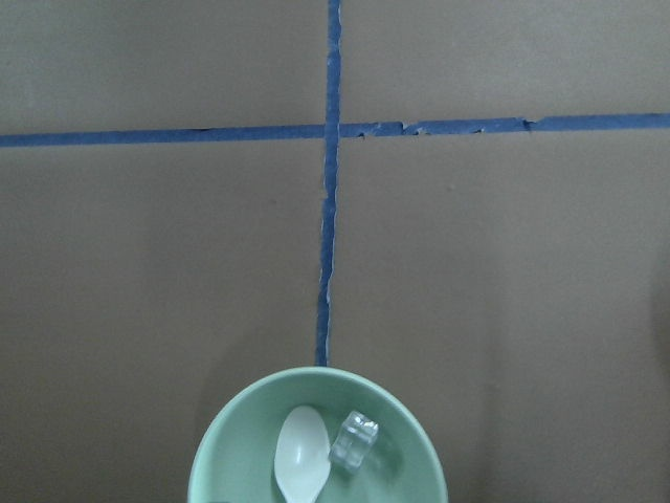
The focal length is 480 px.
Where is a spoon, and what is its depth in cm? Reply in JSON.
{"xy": [304, 444], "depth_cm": 29.6}
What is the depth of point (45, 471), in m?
0.334
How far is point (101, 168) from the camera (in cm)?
36.0
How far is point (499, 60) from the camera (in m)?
0.324
